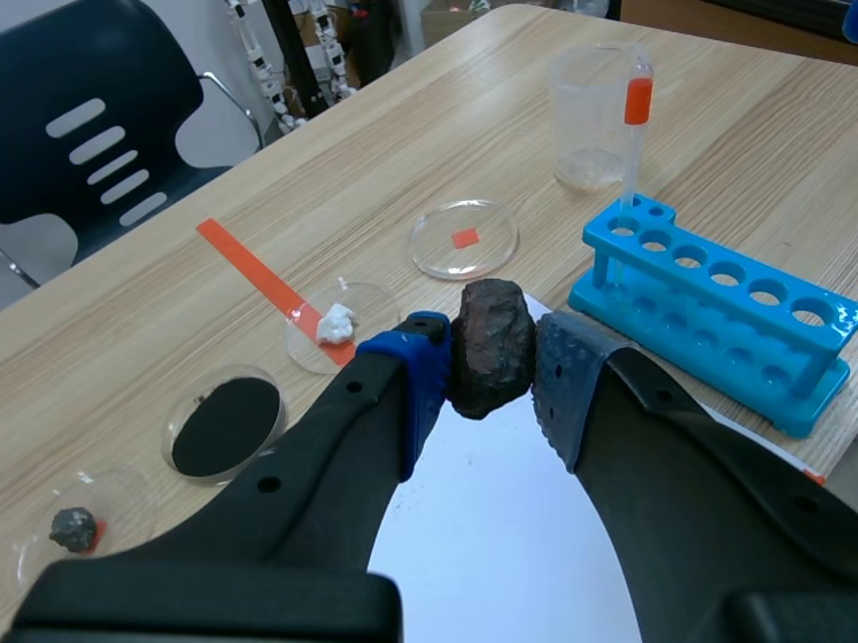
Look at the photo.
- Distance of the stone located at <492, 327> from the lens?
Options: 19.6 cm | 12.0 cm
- 12.0 cm
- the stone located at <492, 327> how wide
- 2.0 cm
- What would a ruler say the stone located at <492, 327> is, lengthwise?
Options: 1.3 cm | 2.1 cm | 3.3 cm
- 3.3 cm
